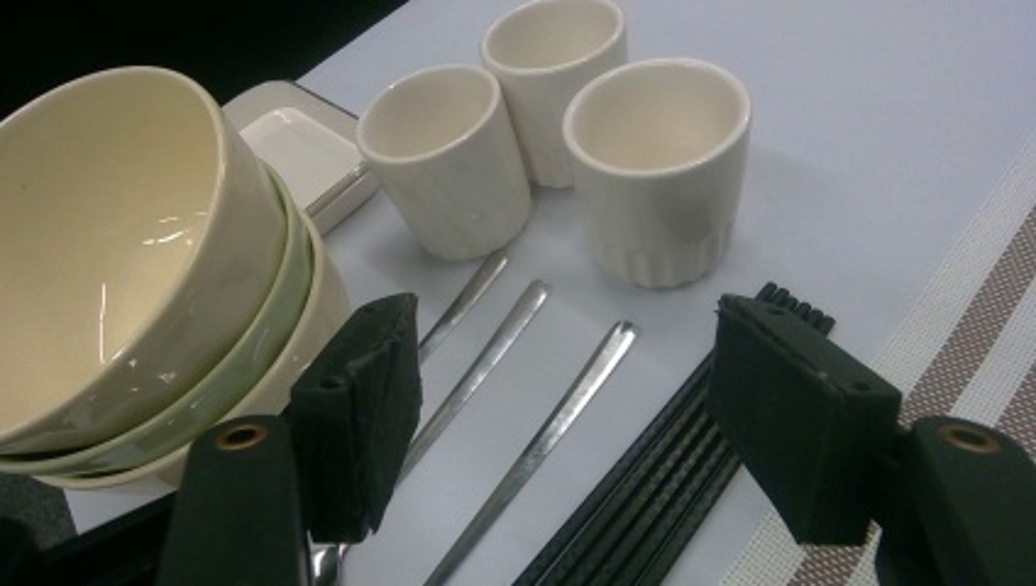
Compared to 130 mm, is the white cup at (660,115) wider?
no
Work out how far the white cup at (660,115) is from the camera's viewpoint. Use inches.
8 in
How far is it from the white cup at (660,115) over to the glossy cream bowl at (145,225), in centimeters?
21 cm
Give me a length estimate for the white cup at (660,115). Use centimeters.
9 cm
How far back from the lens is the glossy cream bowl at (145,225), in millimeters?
206 mm
